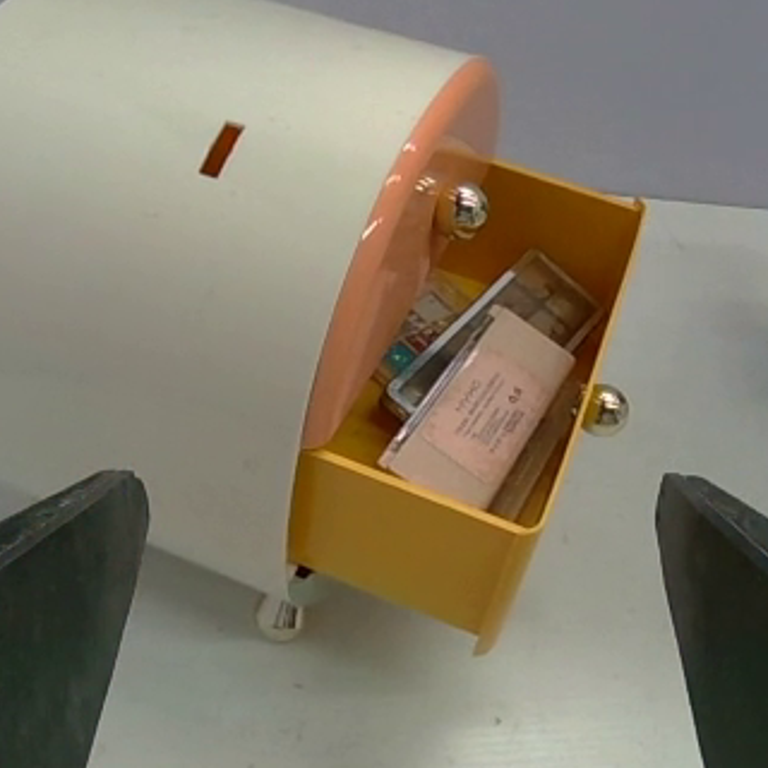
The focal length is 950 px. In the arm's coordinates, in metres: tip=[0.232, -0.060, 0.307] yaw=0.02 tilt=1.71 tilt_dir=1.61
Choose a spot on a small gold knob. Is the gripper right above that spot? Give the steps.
Small gold knob: at (462, 205)
Spot straight below the gripper: below the picture
Offset right in the picture ~ 0.031 m
Offset up in the picture ~ 0.212 m
Picture right, in the arm's axes = (cos(yaw), sin(yaw)) = (cos(0.02), sin(0.02)) = (1.000, 0.020)
Picture up, in the arm's axes = (-sin(yaw), cos(yaw)) = (-0.020, 1.000)
Move = offset right * picture right + offset up * picture up = 0.031 * (1.000, 0.020) + 0.212 * (-0.020, 1.000) = (0.027, 0.213) m
New position = tip + move = (0.232, -0.060) + (0.027, 0.213) = (0.259, 0.153) m
Length of the move = sqrt(0.027**2 + 0.213**2) = 0.215 m
Lined up (within 0.02 m)? 0.215 >= 0.02, so no
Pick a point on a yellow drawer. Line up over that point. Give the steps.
Yellow drawer: at (366, 529)
Spot straight below the gripper: below the picture
Offset right in the picture ~ 0.010 m
Offset up in the picture ~ 0.113 m
Picture right, in the arm's axes = (cos(yaw), sin(yaw)) = (cos(0.02), sin(0.02)) = (1.000, 0.020)
Picture up, in the arm's axes = (-sin(yaw), cos(yaw)) = (-0.020, 1.000)
Move = offset right * picture right + offset up * picture up = 0.010 * (1.000, 0.020) + 0.113 * (-0.020, 1.000) = (0.008, 0.113) m
New position = tip + move = (0.232, -0.060) + (0.008, 0.113) = (0.240, 0.053) m
Length of the move = sqrt(0.008**2 + 0.113**2) = 0.113 m
Already lined up (within 0.02 m)? 0.113 >= 0.02, so no
